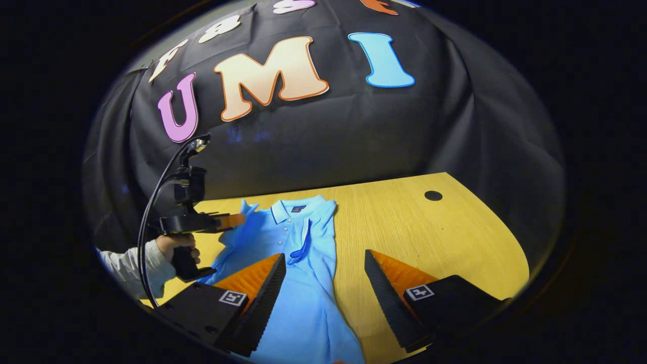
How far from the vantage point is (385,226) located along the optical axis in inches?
12.51

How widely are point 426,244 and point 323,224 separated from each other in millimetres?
226

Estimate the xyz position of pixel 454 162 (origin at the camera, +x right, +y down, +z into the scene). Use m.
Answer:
(0.540, -0.113, 0.501)

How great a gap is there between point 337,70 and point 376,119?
8.37 inches

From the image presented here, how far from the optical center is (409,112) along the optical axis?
40.8 cm

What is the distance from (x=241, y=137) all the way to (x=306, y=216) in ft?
1.14

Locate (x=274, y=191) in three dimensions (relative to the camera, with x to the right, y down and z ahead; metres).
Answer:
(-0.178, 0.024, 0.564)

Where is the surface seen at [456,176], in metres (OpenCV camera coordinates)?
(0.576, -0.049, 0.527)

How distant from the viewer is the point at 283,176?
20.89 inches

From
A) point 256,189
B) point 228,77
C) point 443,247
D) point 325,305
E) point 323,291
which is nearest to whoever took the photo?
point 325,305

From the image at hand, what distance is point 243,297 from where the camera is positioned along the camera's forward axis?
0.06 meters

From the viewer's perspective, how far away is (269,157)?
49.2cm

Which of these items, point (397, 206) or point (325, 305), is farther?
point (397, 206)

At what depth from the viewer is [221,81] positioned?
0.34m

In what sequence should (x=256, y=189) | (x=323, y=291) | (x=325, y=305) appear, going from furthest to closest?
(x=256, y=189), (x=323, y=291), (x=325, y=305)

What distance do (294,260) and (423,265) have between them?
23.0 cm

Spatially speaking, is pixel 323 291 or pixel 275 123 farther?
pixel 275 123

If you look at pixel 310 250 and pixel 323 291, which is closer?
pixel 323 291

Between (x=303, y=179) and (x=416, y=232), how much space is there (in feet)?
1.27

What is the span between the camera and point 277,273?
0.11 m

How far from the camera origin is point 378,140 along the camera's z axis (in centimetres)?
46.0

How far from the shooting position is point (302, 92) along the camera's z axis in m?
0.39

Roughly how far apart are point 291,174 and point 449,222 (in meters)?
0.48
